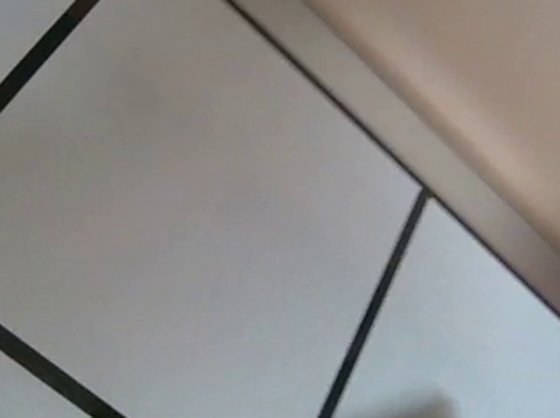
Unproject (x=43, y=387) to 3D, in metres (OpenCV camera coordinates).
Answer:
(-0.044, 0.034, 0.127)

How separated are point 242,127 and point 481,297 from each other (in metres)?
0.084

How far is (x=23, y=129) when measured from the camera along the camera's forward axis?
136 millimetres

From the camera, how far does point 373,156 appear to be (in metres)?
0.191

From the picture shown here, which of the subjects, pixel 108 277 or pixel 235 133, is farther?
pixel 235 133

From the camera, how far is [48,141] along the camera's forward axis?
13.8 cm

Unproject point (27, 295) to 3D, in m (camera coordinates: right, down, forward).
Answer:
(-0.048, 0.017, 0.129)

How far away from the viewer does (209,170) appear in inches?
6.29

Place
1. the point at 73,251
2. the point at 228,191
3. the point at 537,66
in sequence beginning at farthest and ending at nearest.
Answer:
1. the point at 537,66
2. the point at 228,191
3. the point at 73,251

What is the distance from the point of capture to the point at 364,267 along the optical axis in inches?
7.08

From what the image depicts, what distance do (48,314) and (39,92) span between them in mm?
46

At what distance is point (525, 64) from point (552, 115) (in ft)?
0.060

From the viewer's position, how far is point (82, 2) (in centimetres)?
15.1

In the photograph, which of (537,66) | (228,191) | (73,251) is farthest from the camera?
(537,66)

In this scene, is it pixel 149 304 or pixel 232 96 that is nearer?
pixel 149 304

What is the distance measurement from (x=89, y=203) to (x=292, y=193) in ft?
0.172

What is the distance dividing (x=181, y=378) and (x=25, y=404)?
0.108 ft

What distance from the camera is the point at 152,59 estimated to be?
0.158 m

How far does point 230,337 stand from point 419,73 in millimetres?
98

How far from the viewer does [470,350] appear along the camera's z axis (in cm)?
19.5

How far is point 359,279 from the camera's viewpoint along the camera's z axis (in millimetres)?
178

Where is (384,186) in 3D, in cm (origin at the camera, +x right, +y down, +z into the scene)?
(2.7, -0.6, 19.1)

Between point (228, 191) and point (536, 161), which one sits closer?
point (228, 191)
